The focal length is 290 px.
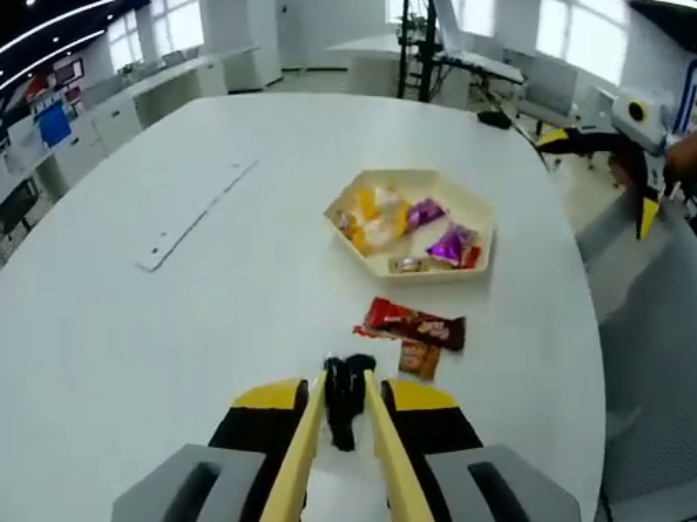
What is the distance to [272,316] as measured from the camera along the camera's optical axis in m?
0.291

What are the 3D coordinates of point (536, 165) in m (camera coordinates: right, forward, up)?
(0.410, 0.509, 0.204)

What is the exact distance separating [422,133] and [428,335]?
0.484 meters

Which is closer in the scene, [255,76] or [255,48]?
[255,48]

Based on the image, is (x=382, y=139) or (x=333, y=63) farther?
(x=333, y=63)

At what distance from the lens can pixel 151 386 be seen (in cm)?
22.9

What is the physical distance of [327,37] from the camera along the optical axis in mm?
3594

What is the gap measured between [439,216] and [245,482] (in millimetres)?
375

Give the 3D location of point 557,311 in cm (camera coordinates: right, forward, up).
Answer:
(25.1, 28.0, -6.1)

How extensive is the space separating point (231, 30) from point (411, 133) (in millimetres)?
4162

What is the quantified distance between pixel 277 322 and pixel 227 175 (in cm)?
33.0

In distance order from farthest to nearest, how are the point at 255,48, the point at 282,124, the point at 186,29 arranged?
the point at 186,29
the point at 255,48
the point at 282,124

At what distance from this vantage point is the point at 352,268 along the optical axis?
33.2 centimetres

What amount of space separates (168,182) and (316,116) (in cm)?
39.2

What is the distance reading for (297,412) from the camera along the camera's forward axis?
0.266ft

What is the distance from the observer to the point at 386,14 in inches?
122.72

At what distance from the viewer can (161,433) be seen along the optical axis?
0.651 feet

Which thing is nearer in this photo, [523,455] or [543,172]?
[523,455]

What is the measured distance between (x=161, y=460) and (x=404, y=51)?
198.8 centimetres

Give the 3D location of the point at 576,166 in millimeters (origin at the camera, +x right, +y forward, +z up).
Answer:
(2239, 2078, 905)

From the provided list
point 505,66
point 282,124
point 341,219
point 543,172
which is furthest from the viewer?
point 505,66

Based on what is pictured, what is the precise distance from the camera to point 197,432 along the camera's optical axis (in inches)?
8.09

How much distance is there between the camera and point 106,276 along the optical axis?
0.326m
